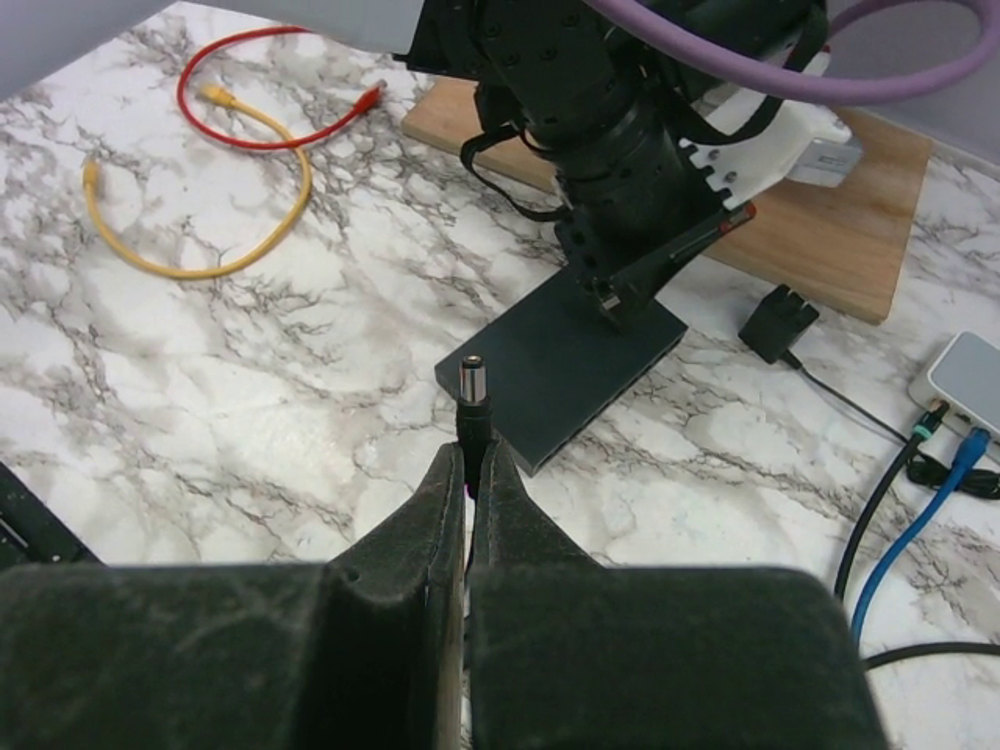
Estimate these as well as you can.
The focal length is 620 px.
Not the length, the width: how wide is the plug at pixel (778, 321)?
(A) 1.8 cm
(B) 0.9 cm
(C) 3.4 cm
(C)
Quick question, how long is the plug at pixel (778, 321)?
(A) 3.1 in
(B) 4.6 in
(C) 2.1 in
(C)
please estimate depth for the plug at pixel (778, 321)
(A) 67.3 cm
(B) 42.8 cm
(B)
